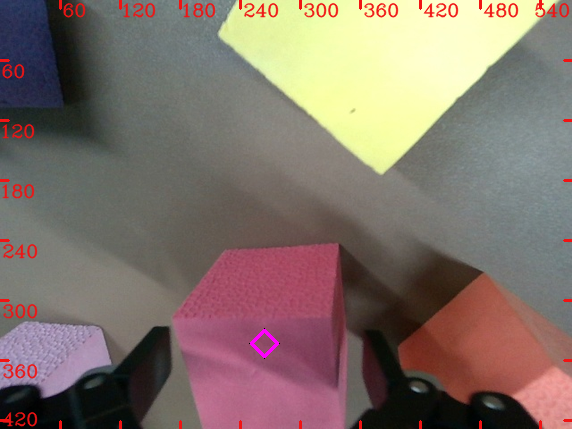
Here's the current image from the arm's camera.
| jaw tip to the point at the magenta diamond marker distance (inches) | 2 |
